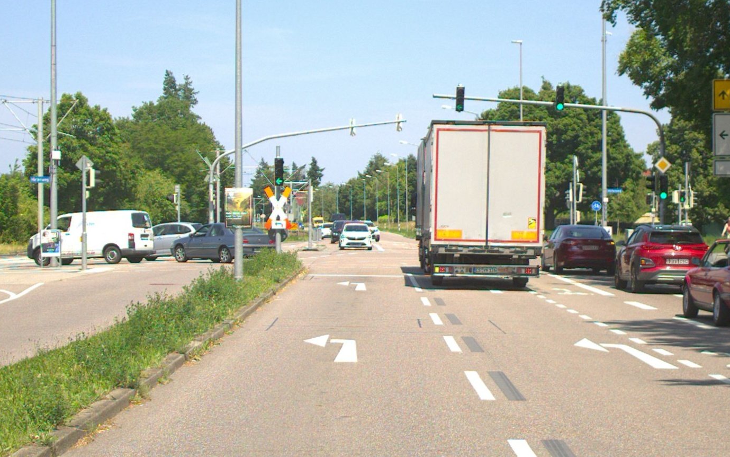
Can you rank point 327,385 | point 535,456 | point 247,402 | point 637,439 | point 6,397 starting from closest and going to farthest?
1. point 535,456
2. point 637,439
3. point 6,397
4. point 247,402
5. point 327,385

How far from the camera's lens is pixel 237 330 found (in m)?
24.1

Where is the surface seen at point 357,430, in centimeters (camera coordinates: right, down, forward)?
(-6, 147, 1336)

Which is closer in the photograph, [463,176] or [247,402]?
[247,402]

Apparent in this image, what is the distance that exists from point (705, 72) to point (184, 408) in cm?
4135

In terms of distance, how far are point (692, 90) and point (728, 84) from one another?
11.2ft

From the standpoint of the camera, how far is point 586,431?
1353 cm

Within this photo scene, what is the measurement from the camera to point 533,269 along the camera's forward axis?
40404 mm

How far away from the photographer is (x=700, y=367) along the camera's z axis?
783 inches

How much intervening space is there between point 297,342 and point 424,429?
9426 mm

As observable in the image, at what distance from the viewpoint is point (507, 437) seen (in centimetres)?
1308

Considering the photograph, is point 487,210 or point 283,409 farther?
point 487,210

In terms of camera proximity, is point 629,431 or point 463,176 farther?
point 463,176

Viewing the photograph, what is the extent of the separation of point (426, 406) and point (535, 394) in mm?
1465

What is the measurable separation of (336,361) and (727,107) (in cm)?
3355

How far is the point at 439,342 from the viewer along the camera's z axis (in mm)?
23364

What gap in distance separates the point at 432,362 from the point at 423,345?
2.64 metres

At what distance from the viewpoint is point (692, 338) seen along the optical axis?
24.9 m

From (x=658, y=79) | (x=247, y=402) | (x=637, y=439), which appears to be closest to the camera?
(x=637, y=439)

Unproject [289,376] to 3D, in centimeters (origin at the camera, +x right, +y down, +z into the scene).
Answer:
(-74, 145, 1789)

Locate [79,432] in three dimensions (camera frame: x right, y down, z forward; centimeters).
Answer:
(-193, 137, 1224)

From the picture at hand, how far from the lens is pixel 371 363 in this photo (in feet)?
64.0

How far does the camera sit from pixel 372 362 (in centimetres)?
2001
